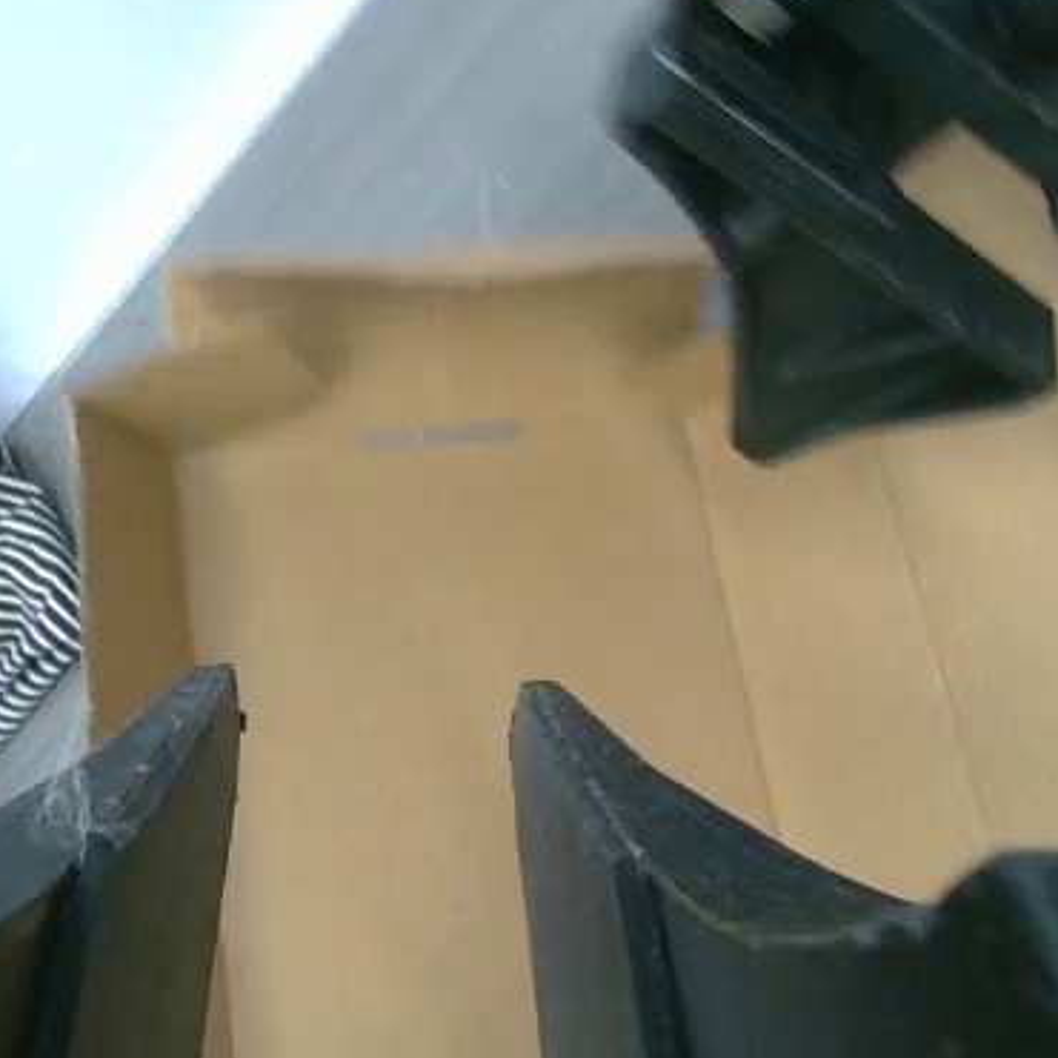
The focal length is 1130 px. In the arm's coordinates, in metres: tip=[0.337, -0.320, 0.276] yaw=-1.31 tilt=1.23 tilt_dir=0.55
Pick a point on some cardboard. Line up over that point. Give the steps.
Cardboard: at (407, 490)
Going straight down, the gripper lands at: (875, 782)
Offset right in the picture ~ -0.117 m
Offset up in the picture ~ 0.093 m
Picture right, in the arm's axes = (cos(yaw), sin(yaw)) = (cos(-1.31), sin(-1.31)) = (0.258, -0.966)
Picture up, in the arm's axes = (-sin(yaw), cos(yaw)) = (0.966, 0.258)
Move = offset right * picture right + offset up * picture up = -0.117 * (0.258, -0.966) + 0.093 * (0.966, 0.258) = (0.060, 0.137) m
Goal = tip + move = (0.337, -0.320) + (0.060, 0.137) = (0.397, -0.183) m
Length of the move = sqrt(0.060**2 + 0.137**2) = 0.150 m
Lined up before moving (within 0.02 m)? 0.150 >= 0.02, so no
